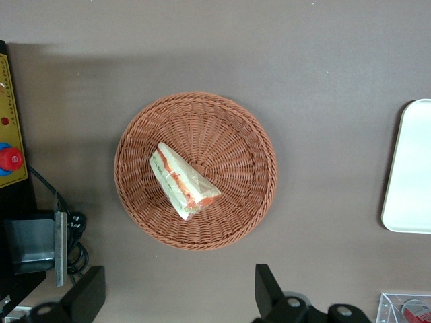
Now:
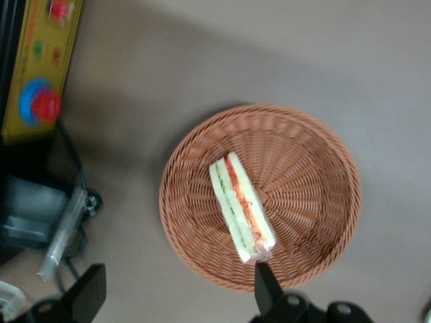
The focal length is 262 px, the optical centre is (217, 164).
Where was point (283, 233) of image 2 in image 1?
[230, 191]
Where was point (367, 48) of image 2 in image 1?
[233, 22]
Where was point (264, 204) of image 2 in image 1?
[204, 174]
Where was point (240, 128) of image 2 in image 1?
[161, 122]
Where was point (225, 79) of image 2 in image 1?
[136, 89]
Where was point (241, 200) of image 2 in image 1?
[173, 175]
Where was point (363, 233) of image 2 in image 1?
[298, 168]
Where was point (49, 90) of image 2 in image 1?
[9, 149]
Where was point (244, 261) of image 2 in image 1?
[185, 219]
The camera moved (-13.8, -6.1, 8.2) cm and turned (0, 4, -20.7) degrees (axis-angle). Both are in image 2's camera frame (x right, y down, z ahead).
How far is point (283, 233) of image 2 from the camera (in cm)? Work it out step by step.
In image 1: (230, 191)
Lens distortion: small
Corrected for the turn = (230, 191) rotated by (0, -4, 20.7) degrees = (202, 191)
Disparity in x = 202 − 283 = -81 px
Pixels from centre = 202 − 217 = -15 px
Depth = (focal length × move right − pixels from centre × move ahead) / disparity = (262 × (-13.8) − (-15) × 8.2) / (-81) = (-3615.6 − (-123)) / (-81) = -3492.6 / (-81) = 43.1 cm
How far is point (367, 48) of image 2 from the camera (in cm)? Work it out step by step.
In image 1: (233, 22)
Lens distortion: small
Corrected for the turn = (233, 22) rotated by (0, -4, 20.7) degrees = (264, 35)
Disparity in x = 264 − 367 = -103 px
Pixels from centre = 264 − 217 = 47 px
Depth = (focal length × move right − pixels from centre × move ahead) / disparity = (262 × (-13.8) − 47 × 8.2) / (-103) = (-3615.6 − 385.4) / (-103) = -4001 / (-103) = 38.8 cm
